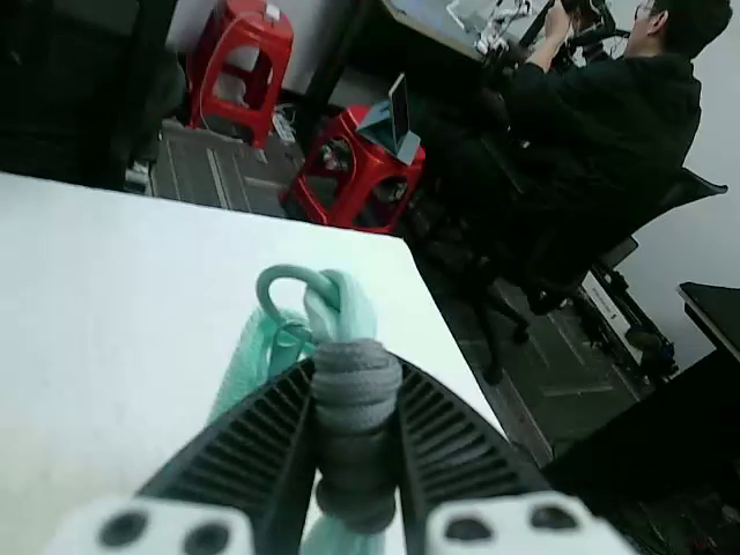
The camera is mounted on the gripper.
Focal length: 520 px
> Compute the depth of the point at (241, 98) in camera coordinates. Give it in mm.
2074 mm
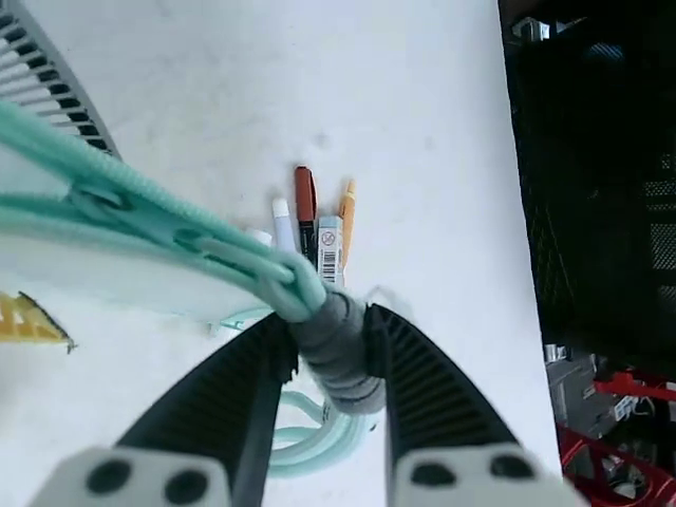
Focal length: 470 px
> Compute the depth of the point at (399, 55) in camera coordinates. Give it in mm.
423 mm
